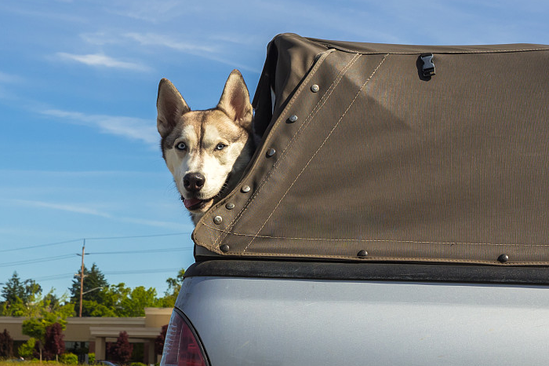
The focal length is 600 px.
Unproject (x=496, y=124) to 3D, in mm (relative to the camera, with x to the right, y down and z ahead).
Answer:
(981, -259, 2667)

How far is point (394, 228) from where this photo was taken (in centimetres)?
244

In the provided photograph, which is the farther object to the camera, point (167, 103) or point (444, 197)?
point (167, 103)

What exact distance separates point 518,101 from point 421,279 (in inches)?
41.9

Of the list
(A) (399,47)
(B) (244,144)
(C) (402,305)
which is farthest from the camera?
(B) (244,144)

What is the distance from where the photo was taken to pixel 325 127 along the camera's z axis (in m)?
2.72

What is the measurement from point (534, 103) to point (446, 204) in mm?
715

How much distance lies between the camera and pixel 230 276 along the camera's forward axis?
88.7 inches

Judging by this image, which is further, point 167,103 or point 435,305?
point 167,103

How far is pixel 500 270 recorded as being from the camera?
7.36 feet

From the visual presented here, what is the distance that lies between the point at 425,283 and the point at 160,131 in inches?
158

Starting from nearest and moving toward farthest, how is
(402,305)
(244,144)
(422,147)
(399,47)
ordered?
(402,305), (422,147), (399,47), (244,144)

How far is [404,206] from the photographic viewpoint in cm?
249

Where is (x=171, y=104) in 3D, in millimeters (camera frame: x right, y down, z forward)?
(-939, -710, 5474)

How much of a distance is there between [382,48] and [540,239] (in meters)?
1.40

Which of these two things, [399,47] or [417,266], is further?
[399,47]

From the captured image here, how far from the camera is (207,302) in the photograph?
2.20m

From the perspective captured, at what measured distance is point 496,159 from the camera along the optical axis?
2564 millimetres

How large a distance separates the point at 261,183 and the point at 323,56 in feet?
2.71

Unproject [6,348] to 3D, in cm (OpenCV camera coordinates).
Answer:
(-2918, 1798, 6556)

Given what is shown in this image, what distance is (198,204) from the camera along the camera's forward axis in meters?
4.70

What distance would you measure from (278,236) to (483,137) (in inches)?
39.8

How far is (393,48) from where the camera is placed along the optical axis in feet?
10.7
